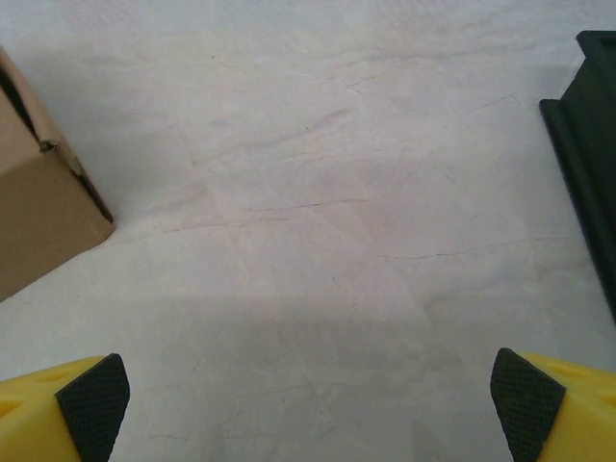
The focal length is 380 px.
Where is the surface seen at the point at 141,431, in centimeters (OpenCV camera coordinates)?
(-5.7, 7.0, 13.1)

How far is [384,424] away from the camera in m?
0.129

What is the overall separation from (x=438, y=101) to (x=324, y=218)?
0.363 feet

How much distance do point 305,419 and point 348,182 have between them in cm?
11.2

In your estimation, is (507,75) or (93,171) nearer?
(93,171)

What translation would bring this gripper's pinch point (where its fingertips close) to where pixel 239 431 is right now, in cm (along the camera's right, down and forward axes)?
(-2.4, 3.4, 3.7)

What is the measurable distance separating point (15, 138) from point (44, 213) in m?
0.030

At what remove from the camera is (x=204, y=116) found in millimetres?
227

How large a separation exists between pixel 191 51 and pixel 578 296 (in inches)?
10.79

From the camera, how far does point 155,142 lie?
0.216 m

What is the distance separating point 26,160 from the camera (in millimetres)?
137

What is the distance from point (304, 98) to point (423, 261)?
0.419 feet

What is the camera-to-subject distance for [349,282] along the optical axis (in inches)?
6.31

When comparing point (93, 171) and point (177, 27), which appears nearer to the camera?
point (93, 171)

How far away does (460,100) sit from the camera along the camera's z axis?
22.6 centimetres

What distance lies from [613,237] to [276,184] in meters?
0.149

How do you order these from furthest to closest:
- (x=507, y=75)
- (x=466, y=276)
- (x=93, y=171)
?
1. (x=507, y=75)
2. (x=93, y=171)
3. (x=466, y=276)

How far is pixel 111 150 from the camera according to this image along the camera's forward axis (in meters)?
0.214

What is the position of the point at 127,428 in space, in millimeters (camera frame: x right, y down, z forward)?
(-62, 69, 132)

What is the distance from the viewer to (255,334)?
0.490 ft

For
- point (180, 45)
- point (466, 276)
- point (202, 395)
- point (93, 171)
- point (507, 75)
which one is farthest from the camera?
point (180, 45)

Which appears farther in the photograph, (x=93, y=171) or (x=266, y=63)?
(x=266, y=63)

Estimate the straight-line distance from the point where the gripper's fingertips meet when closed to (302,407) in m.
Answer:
0.048

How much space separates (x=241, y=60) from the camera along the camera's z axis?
260 millimetres

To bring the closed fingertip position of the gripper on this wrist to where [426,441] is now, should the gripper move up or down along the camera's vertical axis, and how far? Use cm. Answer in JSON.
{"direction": "down", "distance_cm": 3.5}

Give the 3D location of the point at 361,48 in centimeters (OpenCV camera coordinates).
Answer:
(4.0, -12.8, 26.3)

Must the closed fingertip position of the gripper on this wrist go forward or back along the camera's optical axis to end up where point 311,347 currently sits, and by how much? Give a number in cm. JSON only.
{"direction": "forward", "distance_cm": 5.2}
